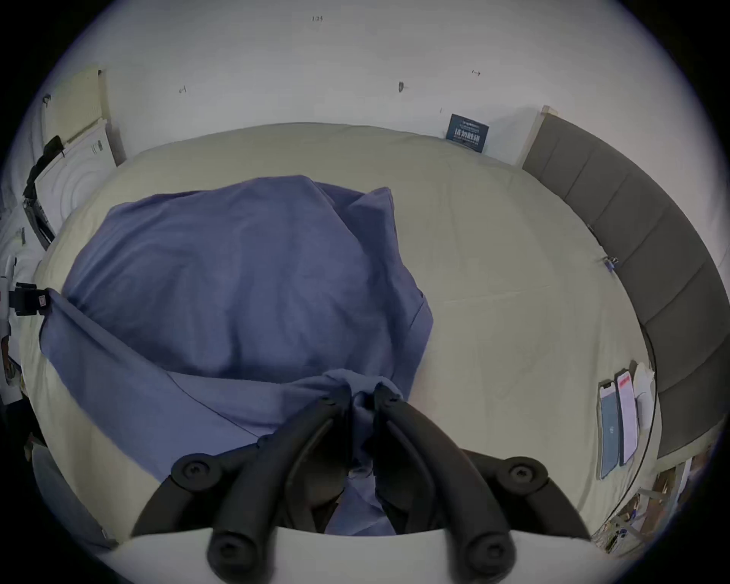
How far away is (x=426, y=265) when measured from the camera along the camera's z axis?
228 mm

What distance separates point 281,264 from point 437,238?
18.6 cm

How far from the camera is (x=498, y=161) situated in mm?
615

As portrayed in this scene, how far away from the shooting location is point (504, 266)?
0.245m

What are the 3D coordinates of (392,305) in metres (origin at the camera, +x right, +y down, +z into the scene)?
(0.022, 0.010, 0.176)

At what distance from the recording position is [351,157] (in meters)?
0.394

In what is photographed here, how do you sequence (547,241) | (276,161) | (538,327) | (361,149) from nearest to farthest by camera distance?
1. (538,327)
2. (547,241)
3. (276,161)
4. (361,149)

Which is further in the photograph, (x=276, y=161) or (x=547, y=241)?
(x=276, y=161)

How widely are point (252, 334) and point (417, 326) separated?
0.136 m

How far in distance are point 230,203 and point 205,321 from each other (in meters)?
0.154

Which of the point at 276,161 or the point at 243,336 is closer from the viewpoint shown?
the point at 243,336

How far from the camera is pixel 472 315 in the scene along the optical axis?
0.650ft

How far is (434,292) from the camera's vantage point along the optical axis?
20.9 centimetres

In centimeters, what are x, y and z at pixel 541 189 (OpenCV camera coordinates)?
(57.0, -33.4, 49.1)

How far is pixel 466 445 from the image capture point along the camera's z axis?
0.429 ft

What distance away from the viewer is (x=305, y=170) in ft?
1.107

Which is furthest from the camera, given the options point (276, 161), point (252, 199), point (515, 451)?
point (276, 161)

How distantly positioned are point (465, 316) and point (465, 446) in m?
0.120

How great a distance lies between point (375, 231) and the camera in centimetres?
20.5

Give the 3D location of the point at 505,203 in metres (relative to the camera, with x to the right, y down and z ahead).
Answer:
(0.288, -0.181, 0.358)

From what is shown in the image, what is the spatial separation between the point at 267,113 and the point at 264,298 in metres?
0.908

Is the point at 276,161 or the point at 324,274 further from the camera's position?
the point at 276,161

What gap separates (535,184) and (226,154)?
928mm
